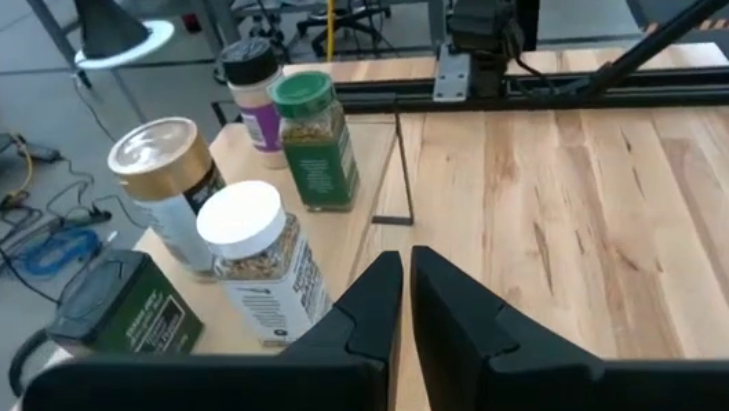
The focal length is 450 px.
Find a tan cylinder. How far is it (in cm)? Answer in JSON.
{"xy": [161, 163], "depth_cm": 26.7}
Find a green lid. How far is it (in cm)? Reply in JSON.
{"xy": [302, 93], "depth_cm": 30.7}
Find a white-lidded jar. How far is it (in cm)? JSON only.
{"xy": [269, 273], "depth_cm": 23.2}
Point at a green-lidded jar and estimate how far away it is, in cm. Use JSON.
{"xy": [314, 134], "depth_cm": 31.6}
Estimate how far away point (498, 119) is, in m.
0.669
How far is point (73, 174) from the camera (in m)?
2.361
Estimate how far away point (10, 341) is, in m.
1.614
